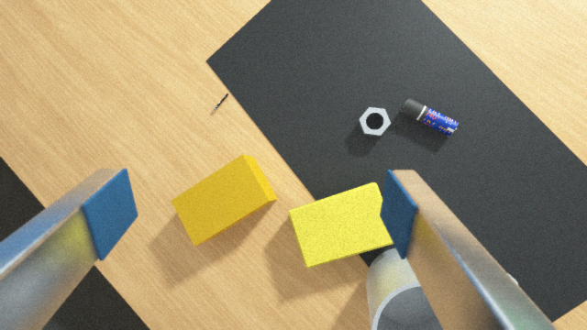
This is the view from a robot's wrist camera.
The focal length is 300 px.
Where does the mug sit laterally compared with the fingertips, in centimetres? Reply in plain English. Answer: Something like 12.0 cm to the right.
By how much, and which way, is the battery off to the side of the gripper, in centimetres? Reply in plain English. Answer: 14.3 cm to the right to line up with the battery.
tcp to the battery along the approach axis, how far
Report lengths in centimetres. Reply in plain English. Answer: 16.4 cm or so.
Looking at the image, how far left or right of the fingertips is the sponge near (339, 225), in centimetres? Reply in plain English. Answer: Best guess: 5.9 cm to the right.
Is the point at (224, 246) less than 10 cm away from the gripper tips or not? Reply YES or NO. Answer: NO.
